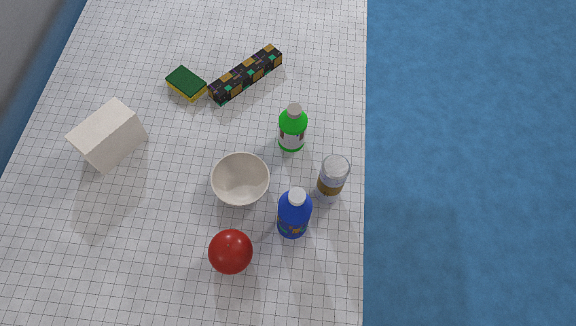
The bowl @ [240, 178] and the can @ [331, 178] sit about 8.8 inches from each other.
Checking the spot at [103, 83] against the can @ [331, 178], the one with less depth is the can @ [331, 178].
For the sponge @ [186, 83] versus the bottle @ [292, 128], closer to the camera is the bottle.
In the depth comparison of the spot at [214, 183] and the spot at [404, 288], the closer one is the spot at [214, 183].
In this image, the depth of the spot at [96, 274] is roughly 28.2 inches.
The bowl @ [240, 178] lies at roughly 32.1 inches from the camera.
